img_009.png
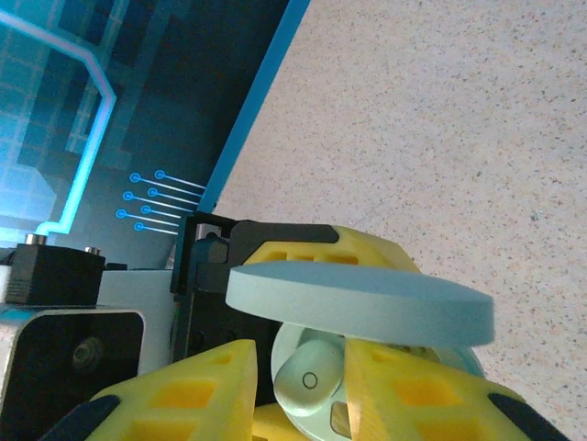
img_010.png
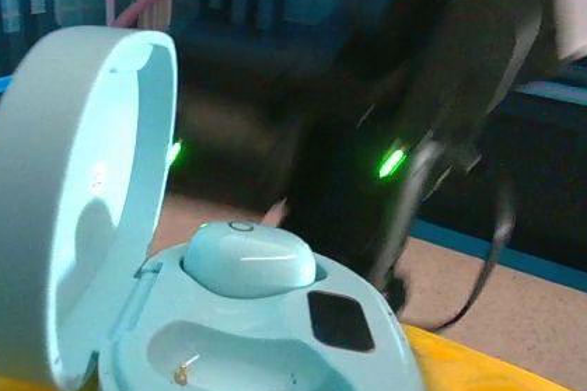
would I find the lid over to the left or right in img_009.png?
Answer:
right
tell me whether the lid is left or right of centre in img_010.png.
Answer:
left
